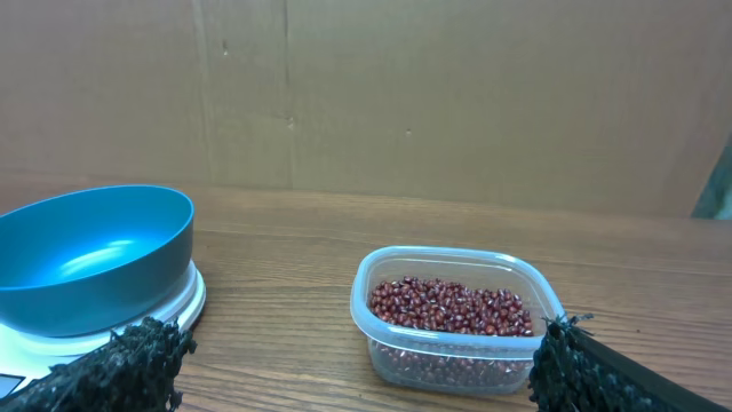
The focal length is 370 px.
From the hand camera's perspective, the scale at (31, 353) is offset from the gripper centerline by 15 cm down.
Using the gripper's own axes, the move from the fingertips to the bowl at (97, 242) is 27 cm left, 12 cm down and 25 cm forward.
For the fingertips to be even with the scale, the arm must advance 13 cm.
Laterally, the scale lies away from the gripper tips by 25 cm left.
